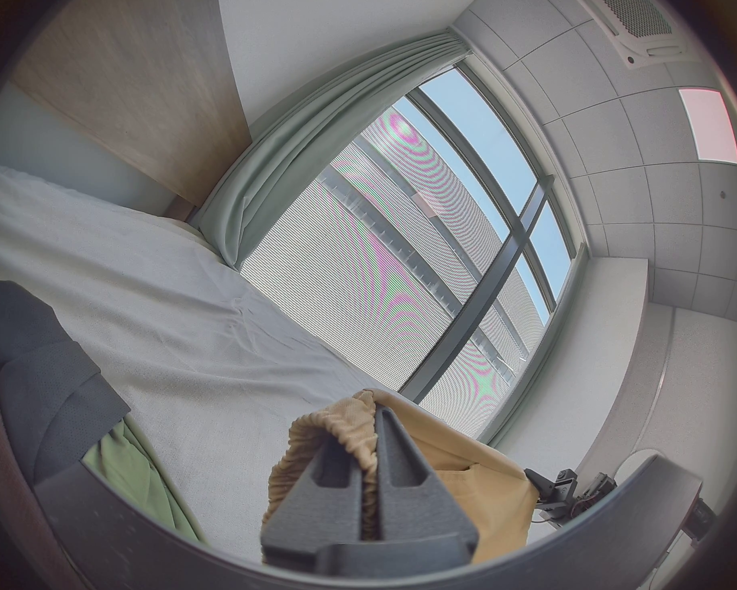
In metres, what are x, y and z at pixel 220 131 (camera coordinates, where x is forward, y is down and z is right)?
(0.518, -0.584, -0.520)

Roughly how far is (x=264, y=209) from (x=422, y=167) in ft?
3.240

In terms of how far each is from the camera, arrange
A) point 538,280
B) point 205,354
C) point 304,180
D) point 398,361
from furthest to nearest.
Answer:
1. point 538,280
2. point 398,361
3. point 304,180
4. point 205,354

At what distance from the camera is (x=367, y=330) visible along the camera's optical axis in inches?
47.36

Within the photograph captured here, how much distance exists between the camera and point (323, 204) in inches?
39.26

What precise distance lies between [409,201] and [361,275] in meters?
0.535

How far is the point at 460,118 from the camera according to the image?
1.276m

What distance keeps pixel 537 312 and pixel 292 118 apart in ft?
7.950

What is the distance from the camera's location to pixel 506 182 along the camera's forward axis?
1518mm

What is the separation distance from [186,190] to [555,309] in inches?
117.42

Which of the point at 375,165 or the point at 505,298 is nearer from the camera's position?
the point at 375,165

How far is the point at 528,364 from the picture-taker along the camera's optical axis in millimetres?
1565

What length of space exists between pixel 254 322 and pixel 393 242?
88.9 centimetres

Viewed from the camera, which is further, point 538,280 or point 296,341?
point 538,280

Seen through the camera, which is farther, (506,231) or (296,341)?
(506,231)

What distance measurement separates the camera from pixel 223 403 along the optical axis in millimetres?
203

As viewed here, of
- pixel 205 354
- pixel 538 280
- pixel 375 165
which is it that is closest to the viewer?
pixel 205 354

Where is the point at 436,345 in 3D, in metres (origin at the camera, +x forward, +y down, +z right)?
(1.410, 0.358, 0.484)

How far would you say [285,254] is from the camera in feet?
3.171

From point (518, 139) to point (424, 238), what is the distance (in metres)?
1.659

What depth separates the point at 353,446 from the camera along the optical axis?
0.187 ft

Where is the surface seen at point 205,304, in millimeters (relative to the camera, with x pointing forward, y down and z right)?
(360, 17, -339)

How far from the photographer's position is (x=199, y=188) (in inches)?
25.05
